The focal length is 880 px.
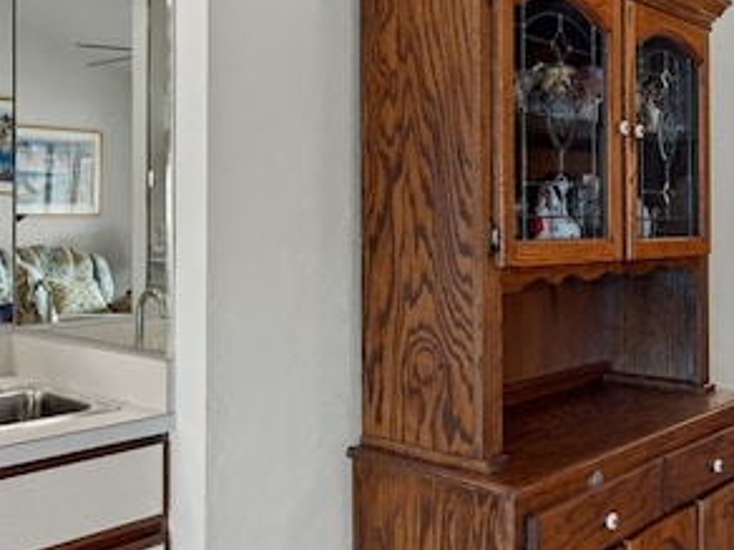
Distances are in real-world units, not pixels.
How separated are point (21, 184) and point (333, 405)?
932 mm

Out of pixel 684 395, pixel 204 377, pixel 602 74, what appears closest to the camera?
pixel 204 377

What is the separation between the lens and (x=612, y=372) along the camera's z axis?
2.74 meters

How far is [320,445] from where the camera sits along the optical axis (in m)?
1.92

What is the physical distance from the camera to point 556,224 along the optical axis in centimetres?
191

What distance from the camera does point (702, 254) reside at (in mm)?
2470

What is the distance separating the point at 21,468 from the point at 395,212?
87 cm

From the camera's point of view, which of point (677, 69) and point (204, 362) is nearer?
point (204, 362)

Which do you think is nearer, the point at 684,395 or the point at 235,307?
the point at 235,307

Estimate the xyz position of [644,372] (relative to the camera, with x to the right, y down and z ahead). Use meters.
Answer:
(0.82, 0.29, 2.68)

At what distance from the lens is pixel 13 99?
211 cm

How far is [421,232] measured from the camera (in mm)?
1798

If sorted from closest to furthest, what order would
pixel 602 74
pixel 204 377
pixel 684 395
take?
1. pixel 204 377
2. pixel 602 74
3. pixel 684 395

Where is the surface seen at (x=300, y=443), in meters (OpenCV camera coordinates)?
(-0.14, 0.35, 1.87)

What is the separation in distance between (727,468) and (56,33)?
2.04 m

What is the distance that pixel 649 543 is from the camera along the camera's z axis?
2.06m

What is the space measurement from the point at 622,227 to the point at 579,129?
26cm

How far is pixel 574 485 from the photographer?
1829 mm

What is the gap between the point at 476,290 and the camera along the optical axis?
1702 mm

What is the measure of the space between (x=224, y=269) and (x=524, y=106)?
27.5 inches

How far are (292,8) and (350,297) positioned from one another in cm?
64

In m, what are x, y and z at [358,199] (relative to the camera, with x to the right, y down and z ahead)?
(-0.02, -0.17, 1.96)

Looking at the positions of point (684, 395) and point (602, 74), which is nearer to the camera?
point (602, 74)
